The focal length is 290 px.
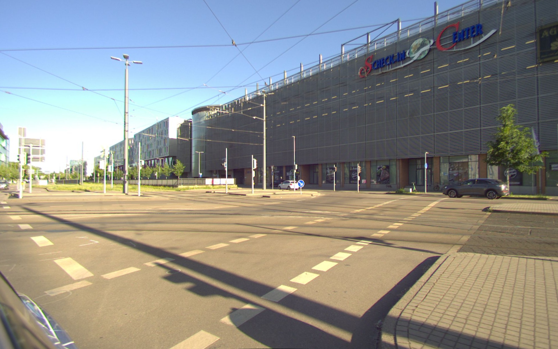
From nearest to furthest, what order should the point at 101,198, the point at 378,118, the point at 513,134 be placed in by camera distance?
the point at 101,198, the point at 513,134, the point at 378,118

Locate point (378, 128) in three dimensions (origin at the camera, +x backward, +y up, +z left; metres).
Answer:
(-46.31, 7.02, -16.62)

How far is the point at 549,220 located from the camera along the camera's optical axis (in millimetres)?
10159

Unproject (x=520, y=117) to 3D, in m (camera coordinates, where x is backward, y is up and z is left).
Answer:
(-32.20, 6.10, -27.28)

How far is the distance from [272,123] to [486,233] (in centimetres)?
6780

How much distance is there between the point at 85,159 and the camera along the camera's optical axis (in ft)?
204

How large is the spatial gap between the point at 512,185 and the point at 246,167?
194ft

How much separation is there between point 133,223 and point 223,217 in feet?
10.3

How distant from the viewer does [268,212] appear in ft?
42.1

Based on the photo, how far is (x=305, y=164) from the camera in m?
60.8

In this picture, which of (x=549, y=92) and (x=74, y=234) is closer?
(x=74, y=234)

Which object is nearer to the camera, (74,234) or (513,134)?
(74,234)

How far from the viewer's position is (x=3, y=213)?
12986 mm

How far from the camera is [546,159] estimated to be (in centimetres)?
3097

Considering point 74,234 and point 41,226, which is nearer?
point 74,234

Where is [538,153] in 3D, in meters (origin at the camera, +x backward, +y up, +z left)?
(-29.80, 2.01, -27.11)

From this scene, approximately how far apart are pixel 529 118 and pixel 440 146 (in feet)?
31.0

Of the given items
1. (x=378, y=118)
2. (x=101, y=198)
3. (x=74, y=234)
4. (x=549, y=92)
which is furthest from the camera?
(x=378, y=118)

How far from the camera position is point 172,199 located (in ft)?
69.6

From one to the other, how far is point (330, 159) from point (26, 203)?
145 ft

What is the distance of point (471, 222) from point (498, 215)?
3.44m

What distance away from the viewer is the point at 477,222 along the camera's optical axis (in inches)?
388

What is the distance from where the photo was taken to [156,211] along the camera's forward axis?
44.4 ft
